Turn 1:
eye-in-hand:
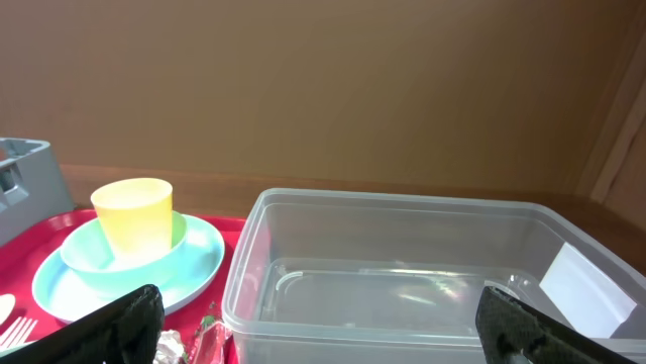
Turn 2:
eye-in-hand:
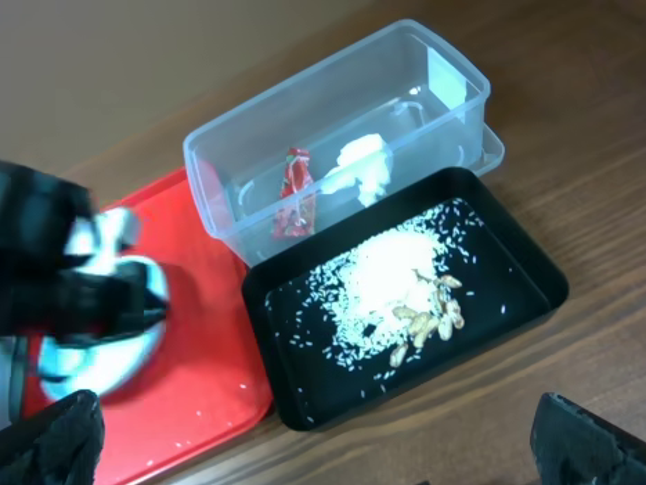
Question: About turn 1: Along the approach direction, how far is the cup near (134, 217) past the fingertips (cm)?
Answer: 20.2 cm.

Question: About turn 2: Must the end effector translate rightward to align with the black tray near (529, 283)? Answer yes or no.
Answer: Yes.

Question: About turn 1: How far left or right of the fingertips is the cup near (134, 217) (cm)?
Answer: 18.2 cm to the left.

